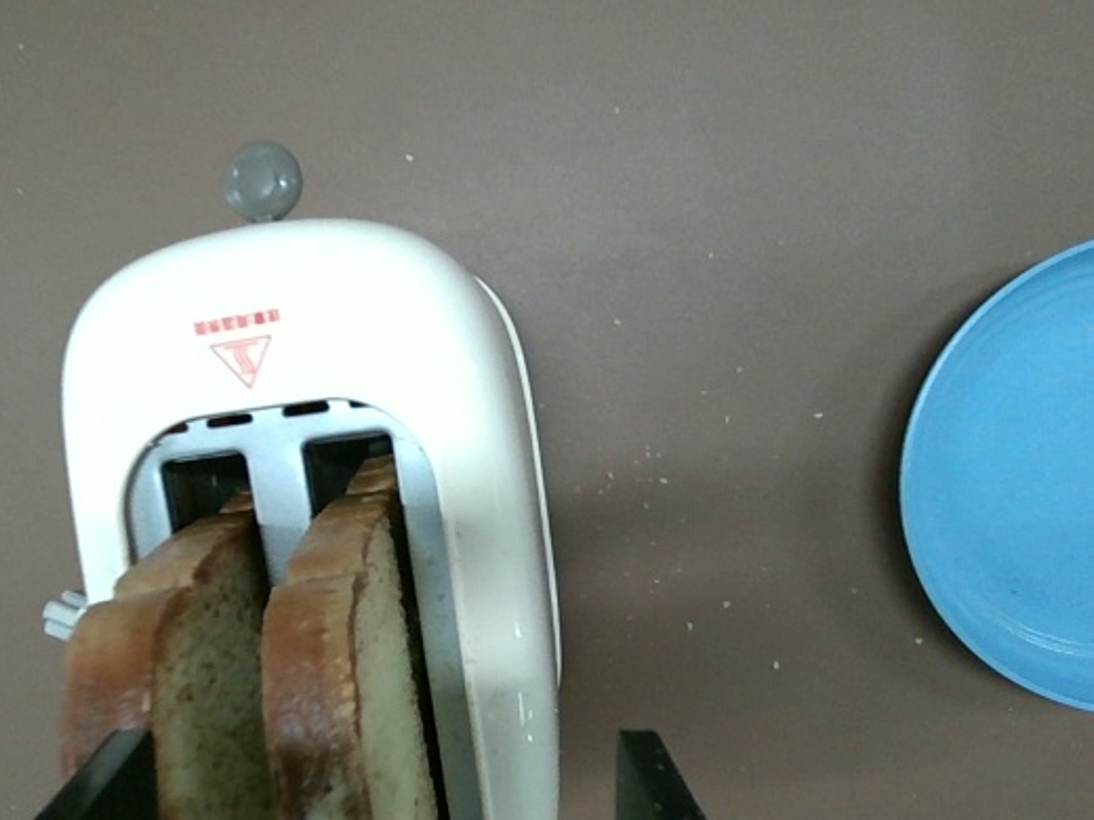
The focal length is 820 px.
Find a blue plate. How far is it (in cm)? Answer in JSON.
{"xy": [1004, 448], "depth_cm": 34.5}
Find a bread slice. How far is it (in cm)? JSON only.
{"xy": [163, 659], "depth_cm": 17.4}
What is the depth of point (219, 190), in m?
0.381
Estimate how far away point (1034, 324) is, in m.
0.336
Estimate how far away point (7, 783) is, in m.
0.427
